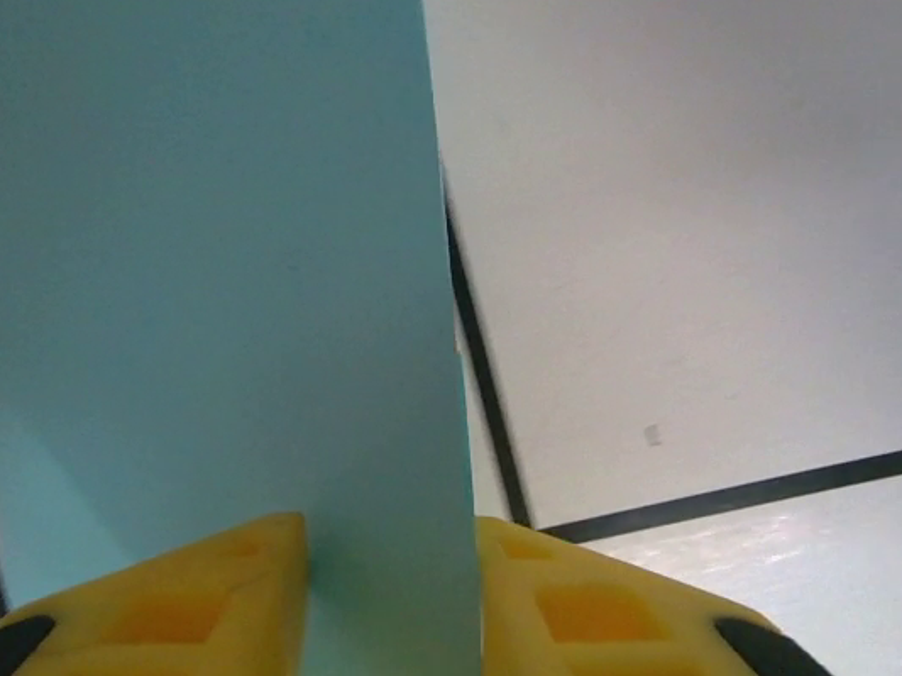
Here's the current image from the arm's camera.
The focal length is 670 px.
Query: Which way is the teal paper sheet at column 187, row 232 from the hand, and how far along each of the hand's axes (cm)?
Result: 3.3 centimetres to the left, then 3.2 centimetres up, then 3.9 centimetres forward
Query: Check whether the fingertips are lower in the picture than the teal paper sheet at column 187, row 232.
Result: yes
